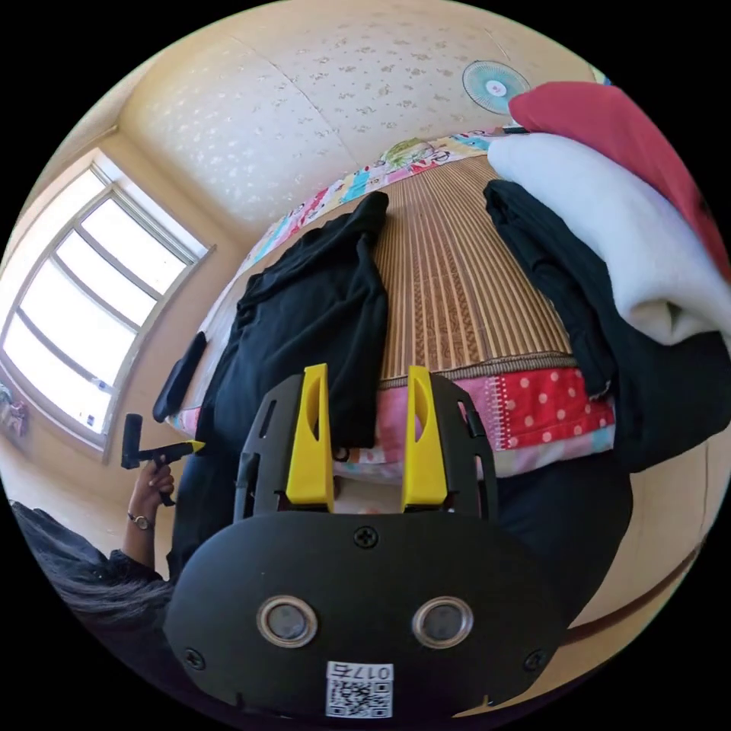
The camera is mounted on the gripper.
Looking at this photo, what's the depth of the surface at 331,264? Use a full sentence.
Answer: The distance between the lens and the surface at 331,264 is 44.7 cm.
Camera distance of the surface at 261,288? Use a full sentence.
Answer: From the look of it, the surface at 261,288 is 57.4 cm from the camera.
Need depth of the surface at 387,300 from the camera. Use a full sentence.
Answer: The surface at 387,300 sits 30.6 cm from the camera.
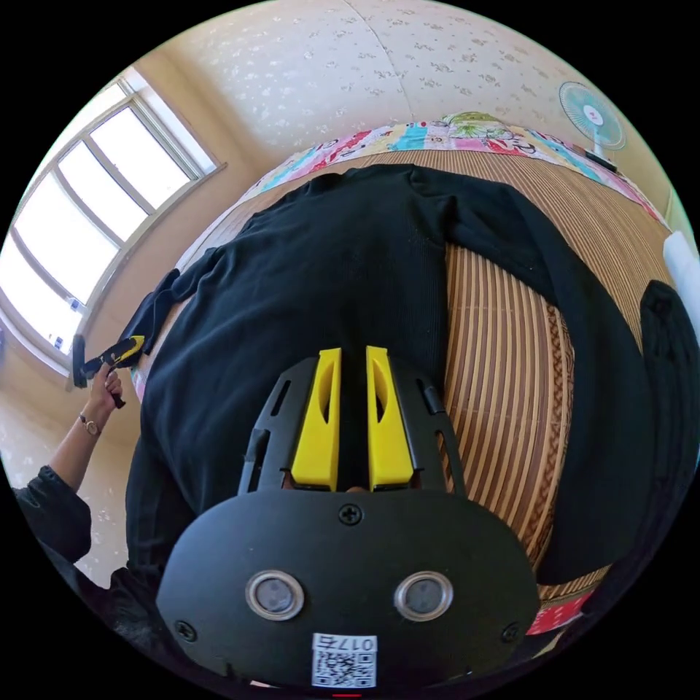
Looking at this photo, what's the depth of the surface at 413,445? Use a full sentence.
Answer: The distance between the lens and the surface at 413,445 is 6.8 cm.
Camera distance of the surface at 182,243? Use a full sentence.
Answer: From the look of it, the surface at 182,243 is 107.0 cm from the camera.
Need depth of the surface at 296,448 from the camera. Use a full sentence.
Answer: The surface at 296,448 sits 6.7 cm from the camera.
